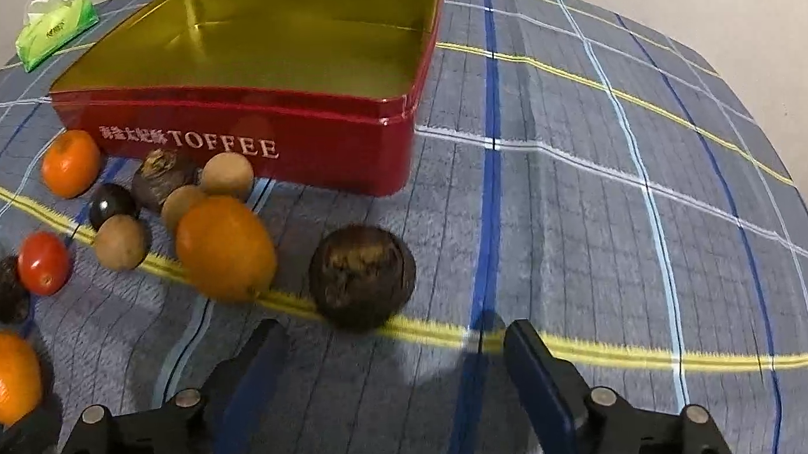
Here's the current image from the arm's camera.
The width across the dark wrinkled fruit at (363, 270) works out to 4 centimeters.
Measured in 3D, the distance from the large orange at (224, 243) to the dark wrinkled fruit at (363, 270) is 5 centimeters.
The shiny dark round fruit at (111, 199) sits 13 centimeters from the camera.
